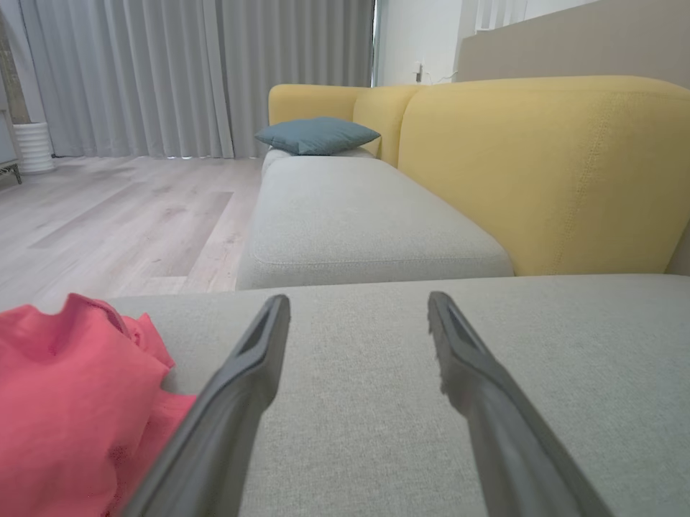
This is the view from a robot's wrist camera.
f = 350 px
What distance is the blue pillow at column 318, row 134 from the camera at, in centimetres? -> The depth is 168 centimetres.
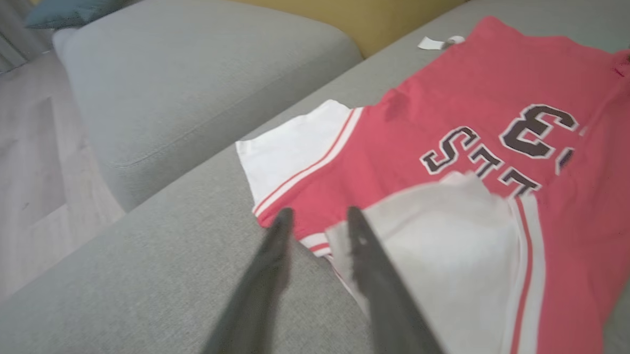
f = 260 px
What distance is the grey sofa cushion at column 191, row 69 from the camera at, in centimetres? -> The depth is 50 centimetres.
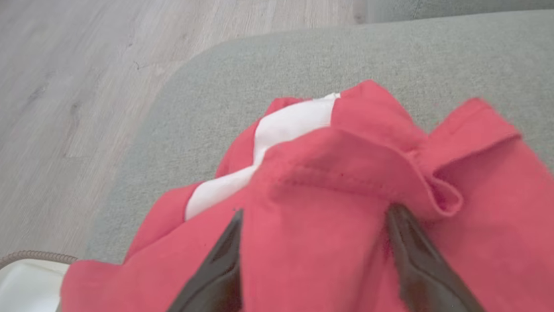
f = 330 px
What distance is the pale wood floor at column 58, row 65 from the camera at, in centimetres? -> The depth is 106 centimetres.
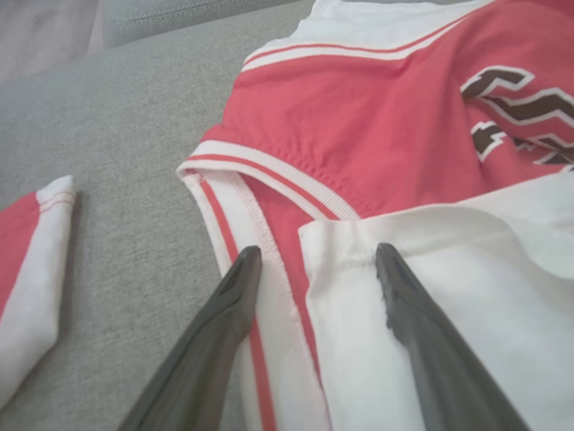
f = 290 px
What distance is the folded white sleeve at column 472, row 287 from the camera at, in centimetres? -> The depth is 9 centimetres.
